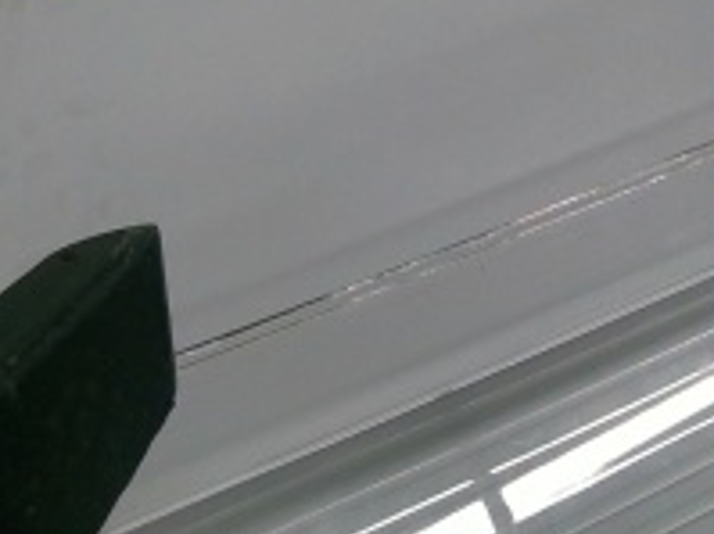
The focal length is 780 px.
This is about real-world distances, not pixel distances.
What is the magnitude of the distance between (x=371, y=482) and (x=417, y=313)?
5.3 centimetres

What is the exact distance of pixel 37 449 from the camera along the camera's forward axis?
7.2 cm

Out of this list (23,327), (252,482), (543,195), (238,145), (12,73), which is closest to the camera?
(23,327)

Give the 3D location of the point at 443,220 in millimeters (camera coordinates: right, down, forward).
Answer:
(29, -16, 259)

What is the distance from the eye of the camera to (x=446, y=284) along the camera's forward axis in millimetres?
247

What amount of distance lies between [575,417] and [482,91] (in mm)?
128

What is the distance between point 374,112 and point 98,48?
11.7 cm

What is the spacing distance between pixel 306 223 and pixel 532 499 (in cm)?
11.4

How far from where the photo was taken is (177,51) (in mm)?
310

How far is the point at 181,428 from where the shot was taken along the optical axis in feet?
0.767

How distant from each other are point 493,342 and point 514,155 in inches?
2.83

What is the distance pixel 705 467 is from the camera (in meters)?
0.209

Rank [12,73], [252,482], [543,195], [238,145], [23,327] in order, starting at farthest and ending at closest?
1. [12,73]
2. [238,145]
3. [543,195]
4. [252,482]
5. [23,327]

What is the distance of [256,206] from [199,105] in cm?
5.3

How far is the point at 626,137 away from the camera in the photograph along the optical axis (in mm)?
268

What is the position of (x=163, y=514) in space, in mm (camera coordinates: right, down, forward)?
(-51, 66, 222)

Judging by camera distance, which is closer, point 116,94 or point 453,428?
point 453,428

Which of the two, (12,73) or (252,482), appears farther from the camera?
(12,73)

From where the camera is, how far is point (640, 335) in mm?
230

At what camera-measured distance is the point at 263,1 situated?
32.0cm

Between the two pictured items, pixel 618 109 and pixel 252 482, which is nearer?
pixel 252 482

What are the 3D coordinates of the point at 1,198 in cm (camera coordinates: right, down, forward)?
(-12.3, -2.4, 28.3)

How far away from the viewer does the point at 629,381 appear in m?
0.223
